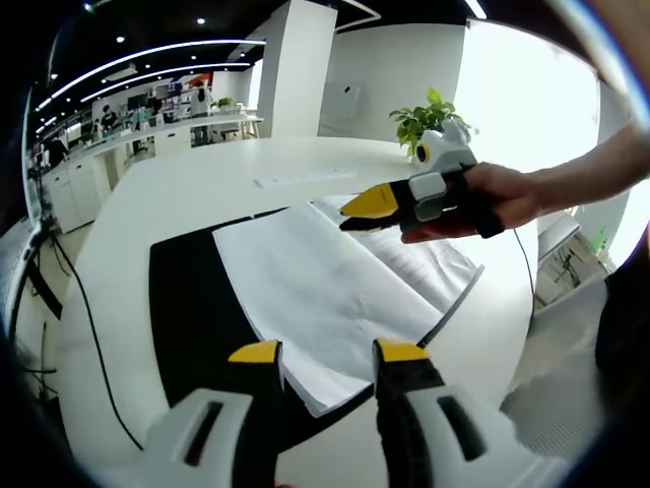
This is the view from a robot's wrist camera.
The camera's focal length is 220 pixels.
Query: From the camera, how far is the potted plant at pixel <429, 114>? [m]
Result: I'd estimate 0.690 metres.
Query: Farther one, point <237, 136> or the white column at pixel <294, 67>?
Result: Point <237, 136> is further away.
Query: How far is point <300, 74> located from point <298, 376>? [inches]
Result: About 119.8 inches.
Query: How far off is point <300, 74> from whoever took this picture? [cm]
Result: The camera is 212.1 centimetres from point <300, 74>.
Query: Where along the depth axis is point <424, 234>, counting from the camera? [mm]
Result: Around 222 millimetres.
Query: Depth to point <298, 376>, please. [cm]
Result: 15.8 centimetres.
